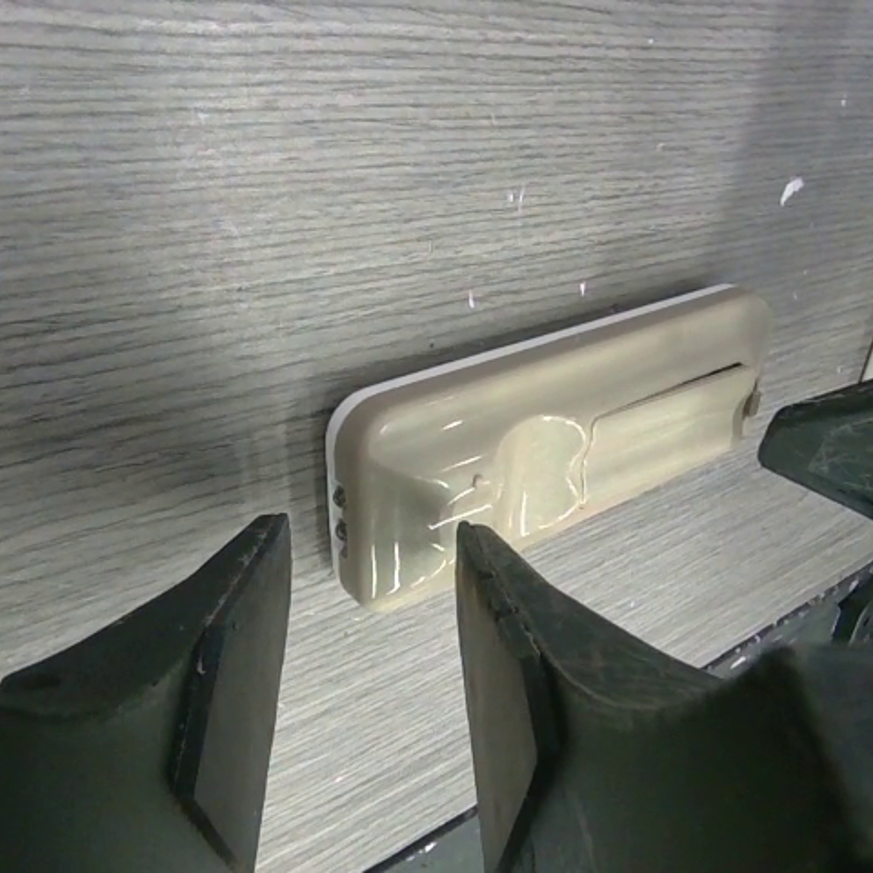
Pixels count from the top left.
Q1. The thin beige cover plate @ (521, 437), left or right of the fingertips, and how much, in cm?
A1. Probably 3.2 centimetres right.

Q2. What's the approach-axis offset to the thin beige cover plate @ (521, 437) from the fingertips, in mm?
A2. That'd be 22 millimetres.

